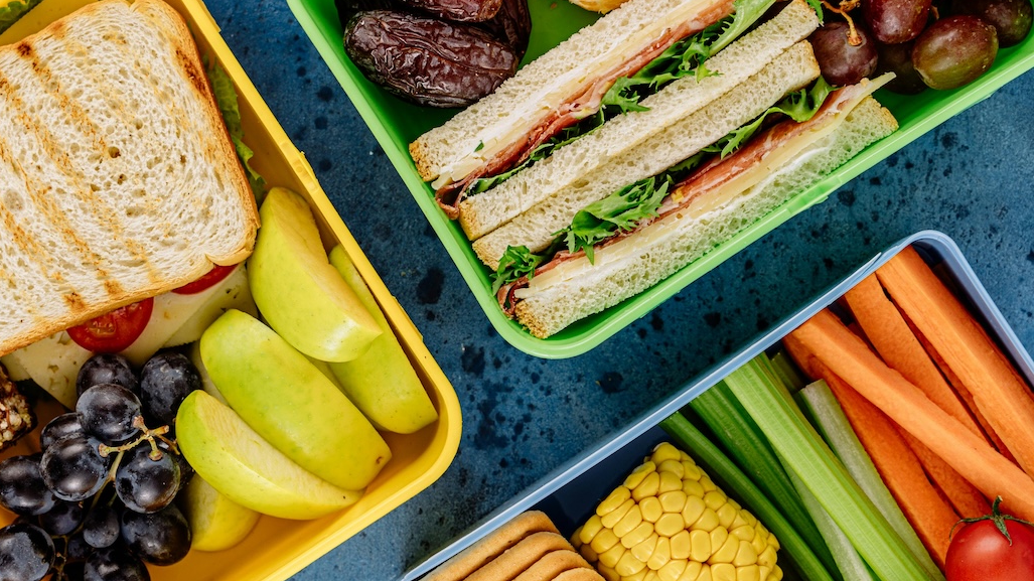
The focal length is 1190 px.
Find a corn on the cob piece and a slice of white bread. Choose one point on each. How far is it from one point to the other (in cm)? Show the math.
Corn on the cob piece: at (682, 549), depth ≈ 41.8 cm
Slice of white bread: at (685, 231), depth ≈ 40.6 cm
Gap in the image plane ≈ 11.1 cm
Depth gap = 41.8 − 40.6 = 1.2 cm
Distance = √(gap in the image plane² + depth gap²) = √(11.1² + 1.2²) = 11.2 cm
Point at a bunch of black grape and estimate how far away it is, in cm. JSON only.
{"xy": [97, 502], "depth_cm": 41.8}
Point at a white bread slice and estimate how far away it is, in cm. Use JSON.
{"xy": [71, 170], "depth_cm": 39.6}
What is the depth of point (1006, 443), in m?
0.424
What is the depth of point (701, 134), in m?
0.406
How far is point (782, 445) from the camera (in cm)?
42.7
